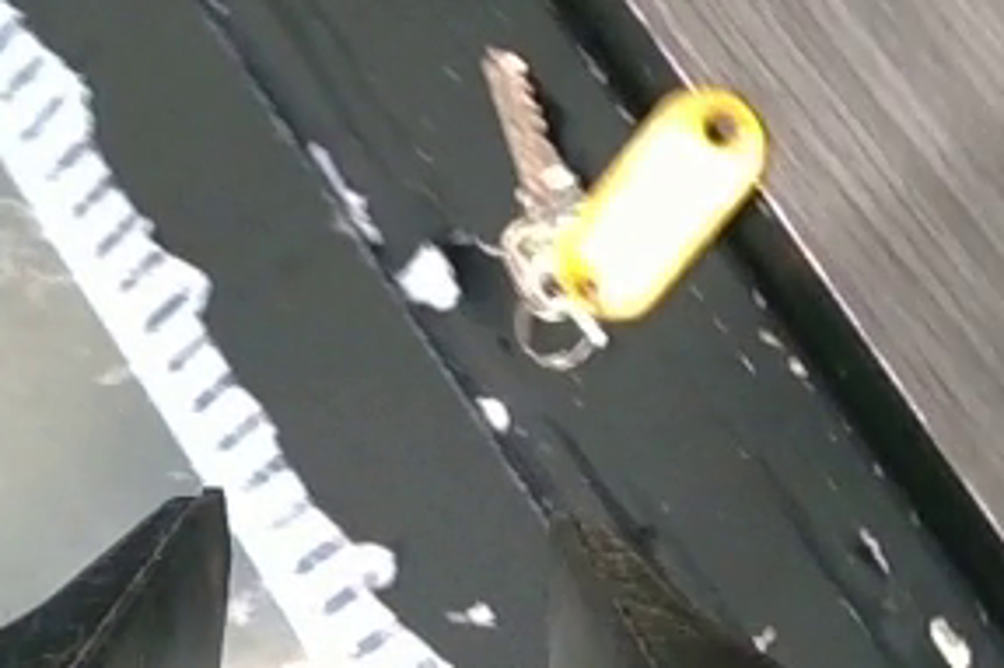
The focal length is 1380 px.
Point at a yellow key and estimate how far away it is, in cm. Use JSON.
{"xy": [690, 166], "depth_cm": 25.3}
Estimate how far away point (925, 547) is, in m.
0.248
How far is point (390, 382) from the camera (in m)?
0.287
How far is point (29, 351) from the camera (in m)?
0.329
